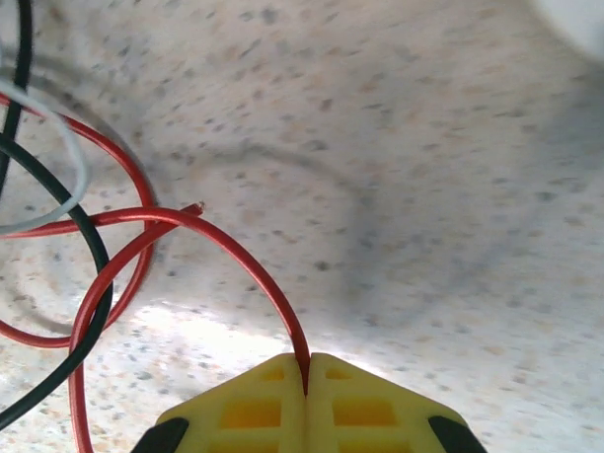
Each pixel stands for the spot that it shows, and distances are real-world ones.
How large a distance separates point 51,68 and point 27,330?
8.3 centimetres

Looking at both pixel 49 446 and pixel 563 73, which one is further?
pixel 49 446

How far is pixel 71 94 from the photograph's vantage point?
113 millimetres

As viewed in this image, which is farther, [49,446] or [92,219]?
[49,446]

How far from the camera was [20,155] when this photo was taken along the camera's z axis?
103 millimetres

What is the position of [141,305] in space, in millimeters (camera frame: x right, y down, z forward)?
(-52, 25, 124)

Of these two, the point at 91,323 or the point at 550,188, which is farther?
the point at 550,188

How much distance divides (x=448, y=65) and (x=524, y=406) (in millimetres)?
113

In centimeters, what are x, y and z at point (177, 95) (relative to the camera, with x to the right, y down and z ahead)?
(-3.6, -3.8, 11.3)

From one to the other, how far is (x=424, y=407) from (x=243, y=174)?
0.259ft

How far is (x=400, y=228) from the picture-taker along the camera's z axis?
118mm

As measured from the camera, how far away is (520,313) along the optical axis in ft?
0.401

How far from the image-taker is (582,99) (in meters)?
0.111

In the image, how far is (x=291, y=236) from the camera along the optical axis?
119 millimetres

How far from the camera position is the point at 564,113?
0.112m

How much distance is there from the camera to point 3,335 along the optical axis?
124 mm

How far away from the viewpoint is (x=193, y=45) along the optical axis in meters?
0.110

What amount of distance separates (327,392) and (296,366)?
0.043 feet

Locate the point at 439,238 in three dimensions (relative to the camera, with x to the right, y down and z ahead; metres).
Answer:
(0.042, 0.004, 0.119)
